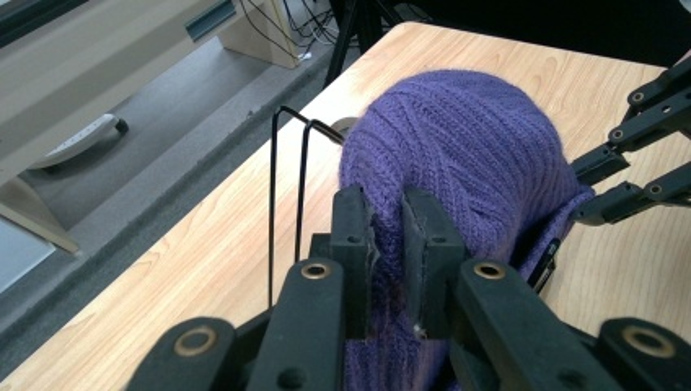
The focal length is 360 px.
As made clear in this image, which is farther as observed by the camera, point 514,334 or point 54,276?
point 54,276

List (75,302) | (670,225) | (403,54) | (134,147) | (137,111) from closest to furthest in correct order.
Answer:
(670,225), (403,54), (75,302), (134,147), (137,111)

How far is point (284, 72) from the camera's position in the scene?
1616mm

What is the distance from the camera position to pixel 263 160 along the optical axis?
1.442 feet

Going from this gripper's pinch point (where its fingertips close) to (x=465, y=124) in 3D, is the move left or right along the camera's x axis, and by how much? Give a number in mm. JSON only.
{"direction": "right", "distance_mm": 31}

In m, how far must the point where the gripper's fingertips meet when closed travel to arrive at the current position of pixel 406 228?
0.020

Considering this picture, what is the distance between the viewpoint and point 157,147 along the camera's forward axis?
148.5 centimetres

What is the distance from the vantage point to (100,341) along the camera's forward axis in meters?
0.337

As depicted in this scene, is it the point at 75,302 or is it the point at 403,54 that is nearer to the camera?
the point at 403,54

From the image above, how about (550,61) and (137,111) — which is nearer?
(550,61)

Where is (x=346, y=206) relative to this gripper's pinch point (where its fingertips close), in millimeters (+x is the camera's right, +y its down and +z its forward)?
(-9, -5, -19)

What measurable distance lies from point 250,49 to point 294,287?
1.871m

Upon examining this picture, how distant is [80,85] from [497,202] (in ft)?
4.303

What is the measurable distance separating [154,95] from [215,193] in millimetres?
1609

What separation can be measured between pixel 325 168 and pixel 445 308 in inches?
13.28

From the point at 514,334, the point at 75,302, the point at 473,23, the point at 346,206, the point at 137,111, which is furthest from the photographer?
the point at 137,111

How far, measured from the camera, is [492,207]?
12.4 cm

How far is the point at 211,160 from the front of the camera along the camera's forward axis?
136.9 centimetres

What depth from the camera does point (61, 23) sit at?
96.4 cm

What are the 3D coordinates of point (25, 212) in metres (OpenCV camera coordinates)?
(-1.031, 0.054, 1.128)

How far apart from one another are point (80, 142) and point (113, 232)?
492mm

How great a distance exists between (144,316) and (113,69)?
106.4 centimetres

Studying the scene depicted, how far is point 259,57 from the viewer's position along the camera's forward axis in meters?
1.729

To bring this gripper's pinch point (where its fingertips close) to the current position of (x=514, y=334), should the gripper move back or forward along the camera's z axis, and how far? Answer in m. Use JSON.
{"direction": "back", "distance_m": 0.060}

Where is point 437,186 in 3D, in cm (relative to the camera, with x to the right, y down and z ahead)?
(3.0, -0.3, 11.6)

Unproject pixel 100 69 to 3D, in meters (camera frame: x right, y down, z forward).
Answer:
(-0.754, -0.389, 1.076)

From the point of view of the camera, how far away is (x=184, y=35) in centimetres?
122.5
